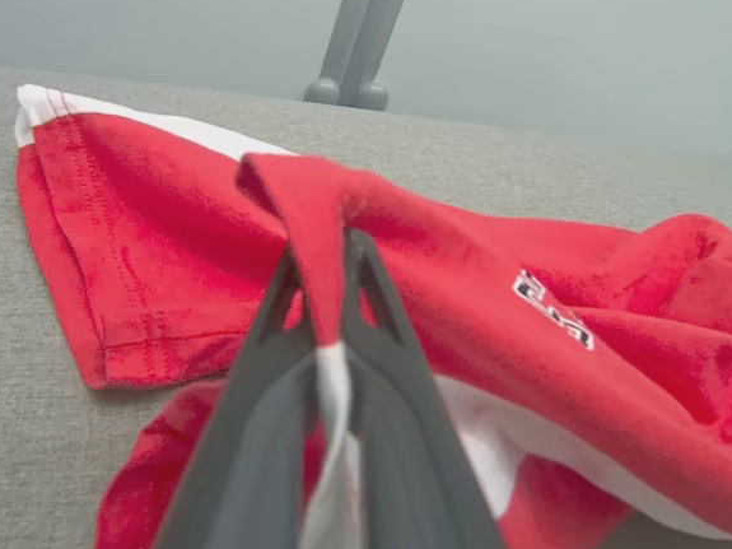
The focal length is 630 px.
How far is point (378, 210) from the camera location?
0.116 meters

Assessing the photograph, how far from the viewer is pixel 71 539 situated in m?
0.160

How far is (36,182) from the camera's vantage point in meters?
0.235

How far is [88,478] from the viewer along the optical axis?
0.172 metres

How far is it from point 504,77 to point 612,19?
0.474 feet

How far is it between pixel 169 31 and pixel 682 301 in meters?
0.542

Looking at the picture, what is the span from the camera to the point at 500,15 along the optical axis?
0.708 m

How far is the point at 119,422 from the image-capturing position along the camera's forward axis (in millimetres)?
186

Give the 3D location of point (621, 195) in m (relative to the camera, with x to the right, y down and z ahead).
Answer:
(0.165, -0.052, 0.412)

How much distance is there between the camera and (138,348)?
0.184 m

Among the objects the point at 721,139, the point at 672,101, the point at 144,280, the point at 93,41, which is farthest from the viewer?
the point at 721,139

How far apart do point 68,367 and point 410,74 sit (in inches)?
24.39

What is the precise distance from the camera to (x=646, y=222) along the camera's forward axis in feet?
1.278

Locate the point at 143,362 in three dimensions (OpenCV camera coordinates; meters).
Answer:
(-0.066, 0.026, 0.183)

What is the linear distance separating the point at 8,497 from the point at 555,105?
2.645 feet

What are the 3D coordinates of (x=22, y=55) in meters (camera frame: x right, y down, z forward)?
(-0.338, -0.216, 0.569)

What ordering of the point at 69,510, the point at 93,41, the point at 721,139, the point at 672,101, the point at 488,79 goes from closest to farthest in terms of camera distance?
the point at 69,510 < the point at 93,41 < the point at 488,79 < the point at 672,101 < the point at 721,139

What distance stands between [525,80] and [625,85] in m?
0.157

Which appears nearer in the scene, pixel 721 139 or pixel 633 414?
pixel 633 414

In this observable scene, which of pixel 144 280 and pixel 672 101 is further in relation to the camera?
pixel 672 101

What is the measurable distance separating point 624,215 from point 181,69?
0.465 m

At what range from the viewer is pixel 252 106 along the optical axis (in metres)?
0.367

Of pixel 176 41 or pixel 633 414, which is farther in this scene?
pixel 176 41
